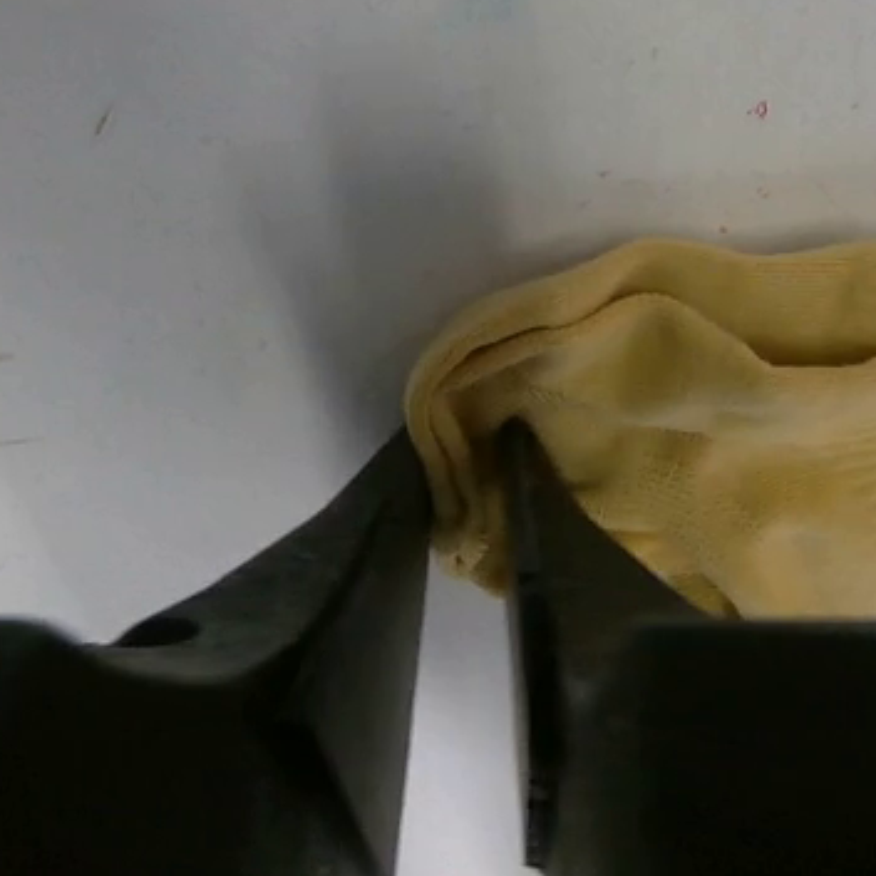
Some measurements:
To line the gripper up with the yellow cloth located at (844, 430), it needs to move 5.6 cm to the right.
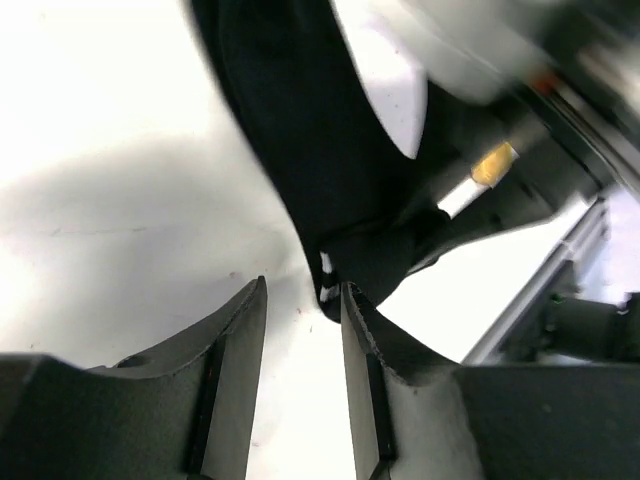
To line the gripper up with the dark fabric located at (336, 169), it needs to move 1.4 cm to the right.
